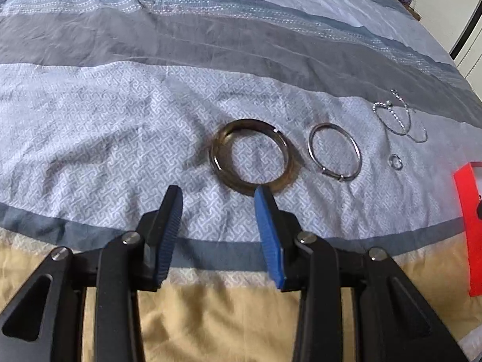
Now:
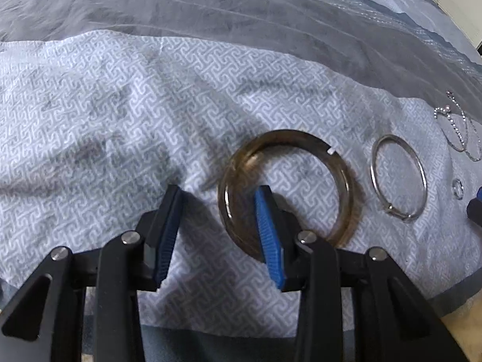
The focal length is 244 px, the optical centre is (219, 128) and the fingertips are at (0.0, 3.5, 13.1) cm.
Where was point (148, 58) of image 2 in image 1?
[160, 80]
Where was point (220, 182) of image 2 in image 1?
[210, 147]
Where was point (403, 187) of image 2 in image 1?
[337, 157]
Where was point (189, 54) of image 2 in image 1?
[185, 77]
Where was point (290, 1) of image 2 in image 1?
[256, 31]
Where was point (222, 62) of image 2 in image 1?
[206, 81]
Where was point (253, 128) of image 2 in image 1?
[226, 119]
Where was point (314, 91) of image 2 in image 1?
[266, 96]
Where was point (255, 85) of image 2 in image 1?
[227, 95]
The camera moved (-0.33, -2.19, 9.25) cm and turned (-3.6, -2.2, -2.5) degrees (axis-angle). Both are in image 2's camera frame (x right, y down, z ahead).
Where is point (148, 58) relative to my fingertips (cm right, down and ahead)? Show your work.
Match in image 1: (160, 80)
Lens distortion: small
With the camera's turn undone = (160, 80) rotated by (3.6, 2.2, 2.5) degrees = (172, 62)
Disparity in x = 172 - 148 = 24 px
Pixels from centre = 172 - 219 = -47 px
Depth = (focal length * move right - pixels from centre * move ahead) / disparity = (244 * (-0.33) - (-47) * 9.25) / 24 = (-80.52 - (-434.75)) / 24 = 354.23 / 24 = 14.8 cm
Right of the camera ≈ -4.5 cm
Down from the camera ≈ -4.4 cm
From the fingertips = (right, down, depth) - fingertips = (-4.5, -4.4, 14.8) - (0.0, 3.5, 13.1) = (-4.5, -7.9, 1.7) cm
If I closed now, would that point be between the fingertips? no
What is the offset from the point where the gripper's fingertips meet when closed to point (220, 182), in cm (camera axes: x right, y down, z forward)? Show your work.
Match in image 1: (210, 147)
Lens distortion: small
With the camera's turn undone = (210, 147) rotated by (3.6, 2.2, 2.5) degrees = (219, 131)
Disparity in y = 131 - 182 = -51 px
Pixels from centre = 131 - 128 = 3 px
Depth = (focal length * move down - pixels from centre * move ahead) / disparity = (244 * (-2.19) - 3 * 9.25) / (-51) = (-534.36 - 27.75) / (-51) = -562.11 / (-51) = 11.0 cm
Right of the camera = (x - centre x) * depth / focal length = (220 - 219) * 11.0 / 244 = 0.0 cm
Down from the camera = (y - centre y) * depth / focal length = (182 - 128) * 11.0 / 244 = 2.4 cm
From the fingertips = (right, down, depth) - fingertips = (0.0, 2.4, 11.0) - (0.0, 3.5, 13.1) = (0.0, -1.1, -2.1) cm
If I closed now, would that point be between the fingertips? maybe
